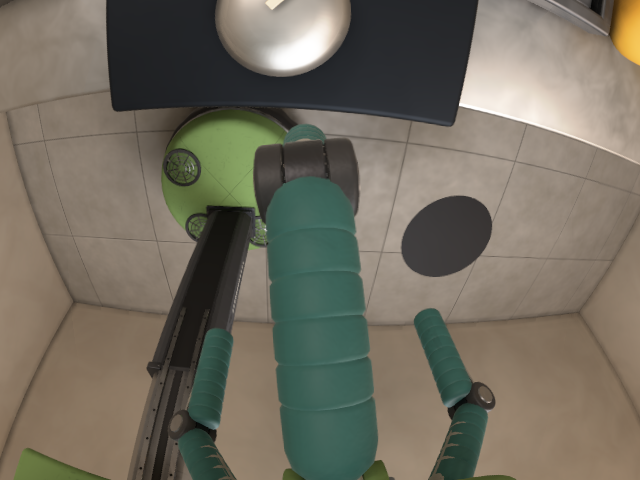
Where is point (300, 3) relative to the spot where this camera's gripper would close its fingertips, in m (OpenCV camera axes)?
(-0.014, -0.192, 0.061)

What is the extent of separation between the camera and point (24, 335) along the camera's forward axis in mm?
1163

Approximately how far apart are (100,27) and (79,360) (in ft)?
5.890

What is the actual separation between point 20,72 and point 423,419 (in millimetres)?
1833

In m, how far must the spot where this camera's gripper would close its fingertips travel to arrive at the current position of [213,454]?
0.079

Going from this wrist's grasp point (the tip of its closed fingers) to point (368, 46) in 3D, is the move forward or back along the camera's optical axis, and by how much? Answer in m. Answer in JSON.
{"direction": "forward", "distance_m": 0.117}

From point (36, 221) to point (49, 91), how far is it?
1.559 meters

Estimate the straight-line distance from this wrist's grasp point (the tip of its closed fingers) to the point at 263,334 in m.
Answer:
1.704

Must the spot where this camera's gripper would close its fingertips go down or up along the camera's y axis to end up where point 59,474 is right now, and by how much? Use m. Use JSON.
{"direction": "down", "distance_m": 0.264}

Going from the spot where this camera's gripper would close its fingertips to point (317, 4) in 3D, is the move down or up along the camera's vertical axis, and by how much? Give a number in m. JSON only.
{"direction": "up", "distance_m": 0.192}

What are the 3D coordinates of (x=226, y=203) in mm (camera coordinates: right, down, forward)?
(-321, -125, 1068)

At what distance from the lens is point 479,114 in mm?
1134

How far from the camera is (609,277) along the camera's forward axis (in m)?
1.712

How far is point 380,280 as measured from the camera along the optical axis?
1640mm

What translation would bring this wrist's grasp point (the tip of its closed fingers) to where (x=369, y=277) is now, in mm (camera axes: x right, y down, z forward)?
(254, 175, 1491)

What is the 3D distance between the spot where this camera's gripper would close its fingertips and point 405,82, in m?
0.229

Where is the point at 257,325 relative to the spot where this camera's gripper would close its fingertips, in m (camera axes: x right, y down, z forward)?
(-0.358, 0.473, 1.642)

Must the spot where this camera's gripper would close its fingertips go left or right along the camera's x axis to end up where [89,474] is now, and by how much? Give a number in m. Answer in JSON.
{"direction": "left", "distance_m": 0.272}

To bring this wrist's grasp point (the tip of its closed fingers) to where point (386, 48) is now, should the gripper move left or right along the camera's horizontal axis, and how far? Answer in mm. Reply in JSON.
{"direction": "right", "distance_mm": 61}

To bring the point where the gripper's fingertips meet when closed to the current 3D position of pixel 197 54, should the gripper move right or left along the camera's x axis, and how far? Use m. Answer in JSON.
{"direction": "left", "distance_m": 0.111}
